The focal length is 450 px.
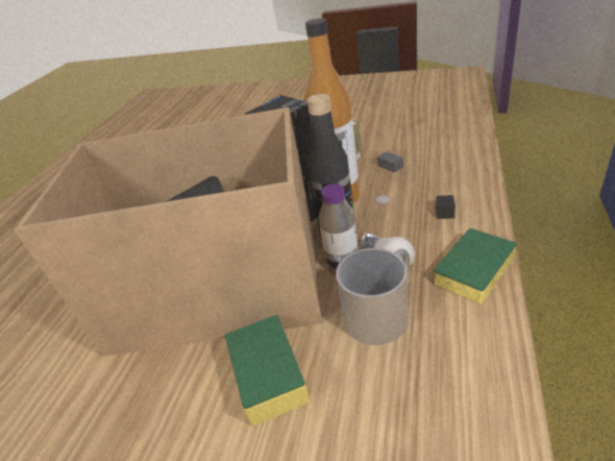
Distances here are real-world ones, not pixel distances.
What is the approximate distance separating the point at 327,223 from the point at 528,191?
1986 mm

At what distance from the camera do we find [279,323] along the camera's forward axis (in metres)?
0.552

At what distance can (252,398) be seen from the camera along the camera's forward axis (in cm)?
47.6

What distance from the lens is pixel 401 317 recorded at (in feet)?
1.769

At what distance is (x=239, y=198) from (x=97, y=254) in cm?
17.8

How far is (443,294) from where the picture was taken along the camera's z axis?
1.970ft

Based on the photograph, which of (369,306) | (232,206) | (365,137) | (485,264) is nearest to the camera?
(232,206)

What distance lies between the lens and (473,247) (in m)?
0.620

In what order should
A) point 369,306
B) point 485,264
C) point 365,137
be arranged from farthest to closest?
point 365,137
point 485,264
point 369,306

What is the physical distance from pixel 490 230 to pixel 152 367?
523 millimetres

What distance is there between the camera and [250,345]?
53.2cm

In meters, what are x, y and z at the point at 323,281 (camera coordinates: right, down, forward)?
(0.023, 0.075, 0.654)

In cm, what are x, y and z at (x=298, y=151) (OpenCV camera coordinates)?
(-1.4, -12.2, 68.8)

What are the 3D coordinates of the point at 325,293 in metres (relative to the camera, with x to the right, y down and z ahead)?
(0.025, 0.089, 0.636)

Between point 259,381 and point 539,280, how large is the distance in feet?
5.357

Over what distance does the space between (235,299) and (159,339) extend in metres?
0.127

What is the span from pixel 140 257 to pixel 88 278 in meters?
0.071

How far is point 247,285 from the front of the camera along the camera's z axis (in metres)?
0.543

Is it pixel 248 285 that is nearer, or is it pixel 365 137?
pixel 248 285

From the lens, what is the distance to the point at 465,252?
2.017ft

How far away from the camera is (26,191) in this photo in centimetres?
103.3

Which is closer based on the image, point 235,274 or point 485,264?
point 235,274

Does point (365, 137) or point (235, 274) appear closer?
point (235, 274)
